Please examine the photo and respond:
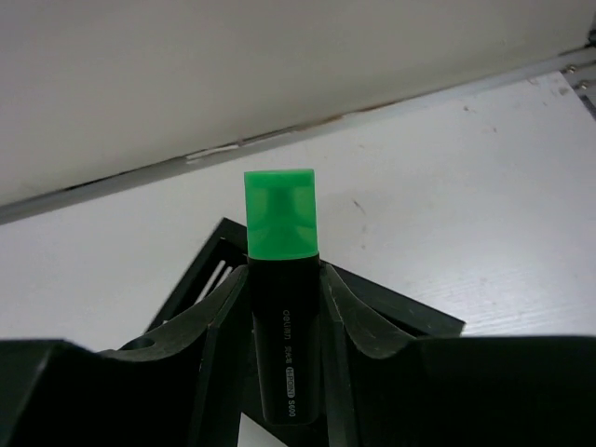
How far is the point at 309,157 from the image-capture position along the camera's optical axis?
46.5 cm

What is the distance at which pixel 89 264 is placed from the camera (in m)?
0.479

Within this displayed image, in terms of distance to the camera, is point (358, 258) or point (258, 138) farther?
point (258, 138)

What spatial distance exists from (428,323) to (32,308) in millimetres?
497

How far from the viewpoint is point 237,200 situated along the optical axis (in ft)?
1.522

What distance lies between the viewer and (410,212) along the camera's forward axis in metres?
0.389

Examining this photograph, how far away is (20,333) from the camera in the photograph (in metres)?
0.455

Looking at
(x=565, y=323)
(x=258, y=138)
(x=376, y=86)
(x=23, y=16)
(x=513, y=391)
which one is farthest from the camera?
(x=258, y=138)

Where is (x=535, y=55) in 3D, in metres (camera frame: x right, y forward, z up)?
(0.296, 0.458, 0.215)

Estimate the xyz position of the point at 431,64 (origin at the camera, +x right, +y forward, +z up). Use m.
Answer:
(0.164, 0.455, 0.201)

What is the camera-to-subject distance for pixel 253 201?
0.133 metres

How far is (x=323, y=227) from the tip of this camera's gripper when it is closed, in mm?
264

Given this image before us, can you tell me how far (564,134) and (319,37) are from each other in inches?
11.11

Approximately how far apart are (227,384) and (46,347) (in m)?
0.058

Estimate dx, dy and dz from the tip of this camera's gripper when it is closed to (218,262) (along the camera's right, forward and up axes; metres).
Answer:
(-0.057, 0.132, -0.008)

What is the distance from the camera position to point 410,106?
18.31 inches

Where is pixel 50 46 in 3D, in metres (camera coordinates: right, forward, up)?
(-0.265, 0.387, 0.191)

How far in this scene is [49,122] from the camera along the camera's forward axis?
1.535ft

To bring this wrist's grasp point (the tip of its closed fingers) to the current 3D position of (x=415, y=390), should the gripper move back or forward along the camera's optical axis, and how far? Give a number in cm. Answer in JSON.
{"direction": "back", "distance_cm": 11.7}

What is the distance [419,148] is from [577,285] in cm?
20.7

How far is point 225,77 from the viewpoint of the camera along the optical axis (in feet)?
1.450

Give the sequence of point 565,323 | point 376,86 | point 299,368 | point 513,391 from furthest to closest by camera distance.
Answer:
point 376,86 → point 565,323 → point 299,368 → point 513,391

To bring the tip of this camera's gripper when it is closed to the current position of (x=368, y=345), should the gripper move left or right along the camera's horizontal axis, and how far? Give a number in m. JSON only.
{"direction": "right", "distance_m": 0.018}

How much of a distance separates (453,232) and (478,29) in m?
0.246

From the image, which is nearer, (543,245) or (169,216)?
(543,245)

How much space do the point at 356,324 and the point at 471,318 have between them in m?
0.280

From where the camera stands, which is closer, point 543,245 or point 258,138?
point 543,245
